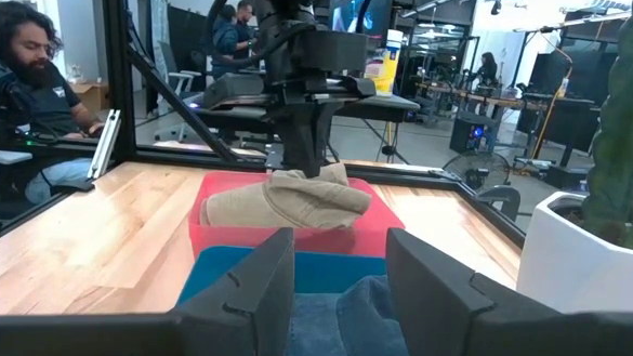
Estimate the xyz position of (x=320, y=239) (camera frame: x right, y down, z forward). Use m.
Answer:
(0.005, 0.072, 0.407)

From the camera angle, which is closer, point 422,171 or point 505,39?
point 422,171

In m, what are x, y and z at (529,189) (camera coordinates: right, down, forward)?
(1.957, 0.110, 3.229)

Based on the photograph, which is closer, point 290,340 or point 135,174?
point 290,340

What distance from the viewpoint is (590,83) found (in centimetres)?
359.0

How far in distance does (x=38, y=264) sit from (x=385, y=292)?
0.393m

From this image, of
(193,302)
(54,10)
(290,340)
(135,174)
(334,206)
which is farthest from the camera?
(54,10)

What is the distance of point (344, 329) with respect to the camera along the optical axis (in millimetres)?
251

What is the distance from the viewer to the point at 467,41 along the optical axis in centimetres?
448.0

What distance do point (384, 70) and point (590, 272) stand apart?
3.113 ft

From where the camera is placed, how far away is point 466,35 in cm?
452.0

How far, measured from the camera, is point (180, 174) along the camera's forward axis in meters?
0.716

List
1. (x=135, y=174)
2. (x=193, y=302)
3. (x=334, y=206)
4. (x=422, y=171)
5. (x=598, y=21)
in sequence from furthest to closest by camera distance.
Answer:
(x=598, y=21), (x=422, y=171), (x=135, y=174), (x=334, y=206), (x=193, y=302)

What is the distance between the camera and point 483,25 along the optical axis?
14.731ft

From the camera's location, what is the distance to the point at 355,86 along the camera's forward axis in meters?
0.371

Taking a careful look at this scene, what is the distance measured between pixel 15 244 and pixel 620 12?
18.418ft

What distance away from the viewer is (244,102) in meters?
0.310

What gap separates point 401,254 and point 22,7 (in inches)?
75.89

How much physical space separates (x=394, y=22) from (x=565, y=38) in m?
4.245

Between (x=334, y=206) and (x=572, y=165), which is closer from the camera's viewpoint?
(x=334, y=206)

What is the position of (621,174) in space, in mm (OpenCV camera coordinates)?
(273, -3, 315)

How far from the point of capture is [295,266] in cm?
34.2

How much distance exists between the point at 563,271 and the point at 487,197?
413 mm
